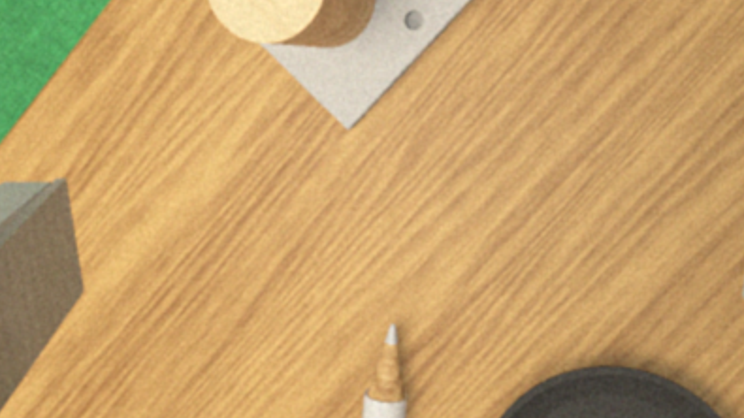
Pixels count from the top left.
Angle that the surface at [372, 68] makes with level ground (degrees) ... 0
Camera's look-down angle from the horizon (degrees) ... 74
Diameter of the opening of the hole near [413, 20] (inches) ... 0.3
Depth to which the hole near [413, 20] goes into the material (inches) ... 0.3
